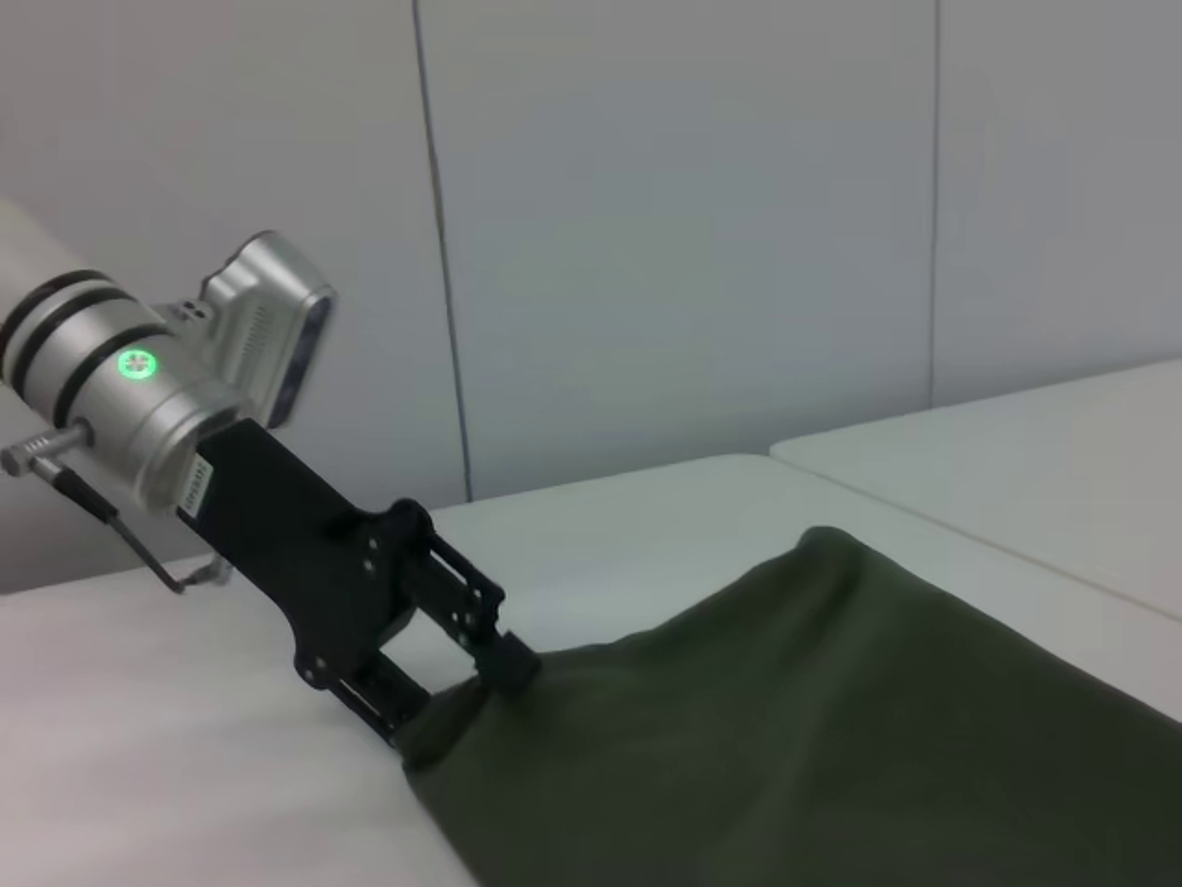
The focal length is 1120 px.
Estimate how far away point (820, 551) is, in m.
0.552
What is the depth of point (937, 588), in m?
0.542
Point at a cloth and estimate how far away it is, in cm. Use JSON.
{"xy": [832, 725], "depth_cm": 41.7}
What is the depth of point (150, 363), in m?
0.402
